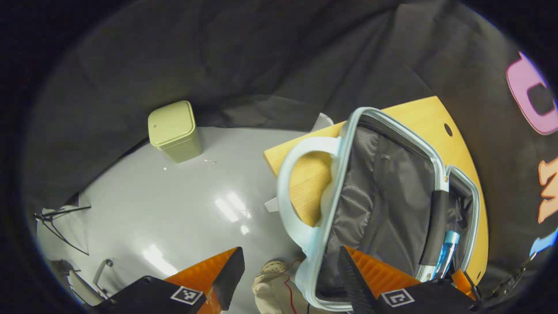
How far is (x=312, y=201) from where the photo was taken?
241 mm

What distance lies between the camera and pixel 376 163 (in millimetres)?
254

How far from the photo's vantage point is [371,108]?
241 millimetres

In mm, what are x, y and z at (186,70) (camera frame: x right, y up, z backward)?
(-317, 340, -506)

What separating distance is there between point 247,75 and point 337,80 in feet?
1.56

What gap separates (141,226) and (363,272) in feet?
3.71

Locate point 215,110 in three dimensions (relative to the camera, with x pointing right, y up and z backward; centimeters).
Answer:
(-33.0, 28.0, -89.7)

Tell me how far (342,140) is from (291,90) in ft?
2.55

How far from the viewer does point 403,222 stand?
0.21 m

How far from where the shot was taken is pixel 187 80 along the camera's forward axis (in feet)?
1.86

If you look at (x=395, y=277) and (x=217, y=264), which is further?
(x=217, y=264)

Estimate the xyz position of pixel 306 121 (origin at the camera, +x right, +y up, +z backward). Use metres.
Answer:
(0.171, 0.255, -1.141)

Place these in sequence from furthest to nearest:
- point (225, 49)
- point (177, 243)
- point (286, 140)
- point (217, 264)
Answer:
point (286, 140)
point (177, 243)
point (225, 49)
point (217, 264)

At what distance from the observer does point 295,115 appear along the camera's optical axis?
108.4 centimetres

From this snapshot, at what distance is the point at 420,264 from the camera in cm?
18.3

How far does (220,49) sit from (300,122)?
75.0 centimetres

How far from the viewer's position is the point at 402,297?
0.04 m

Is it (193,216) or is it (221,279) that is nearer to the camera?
(221,279)

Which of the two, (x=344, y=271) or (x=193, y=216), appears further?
(x=193, y=216)

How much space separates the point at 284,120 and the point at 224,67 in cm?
57.6

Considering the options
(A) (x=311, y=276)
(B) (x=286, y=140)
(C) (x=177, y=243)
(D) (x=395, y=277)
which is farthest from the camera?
(B) (x=286, y=140)

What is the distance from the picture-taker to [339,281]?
0.17 metres

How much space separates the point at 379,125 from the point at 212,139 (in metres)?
0.94
